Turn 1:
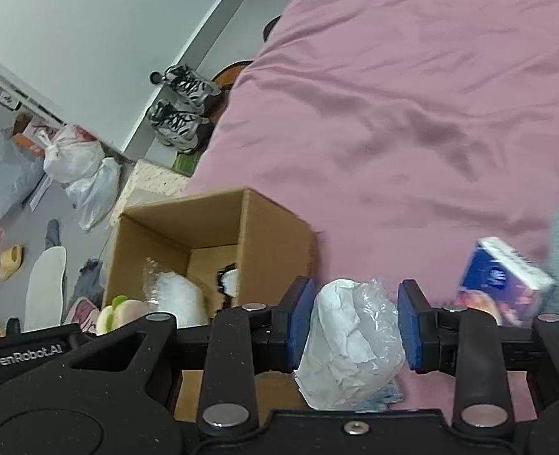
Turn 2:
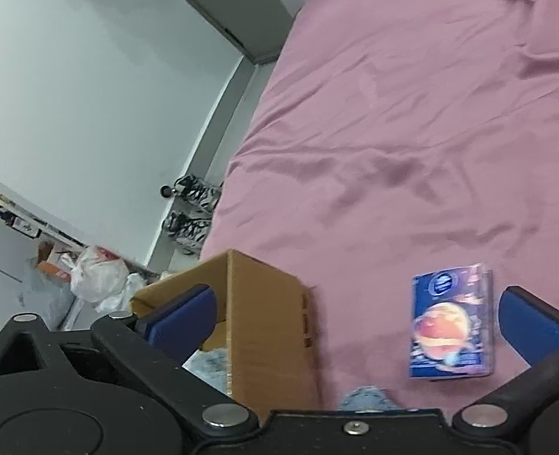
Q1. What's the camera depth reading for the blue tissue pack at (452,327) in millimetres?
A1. 251

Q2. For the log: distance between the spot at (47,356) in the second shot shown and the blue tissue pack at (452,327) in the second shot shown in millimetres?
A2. 235

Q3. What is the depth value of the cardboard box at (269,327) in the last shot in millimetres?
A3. 315

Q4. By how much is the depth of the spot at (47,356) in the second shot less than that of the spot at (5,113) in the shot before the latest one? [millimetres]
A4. 1867

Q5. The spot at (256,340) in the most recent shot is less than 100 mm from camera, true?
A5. No

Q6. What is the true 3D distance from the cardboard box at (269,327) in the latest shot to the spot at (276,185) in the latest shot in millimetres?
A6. 194

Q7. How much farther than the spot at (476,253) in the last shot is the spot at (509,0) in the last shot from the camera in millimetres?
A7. 66

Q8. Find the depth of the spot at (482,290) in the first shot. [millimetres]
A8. 230

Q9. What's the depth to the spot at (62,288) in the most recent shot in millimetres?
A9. 1861

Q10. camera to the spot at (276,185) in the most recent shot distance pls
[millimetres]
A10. 469

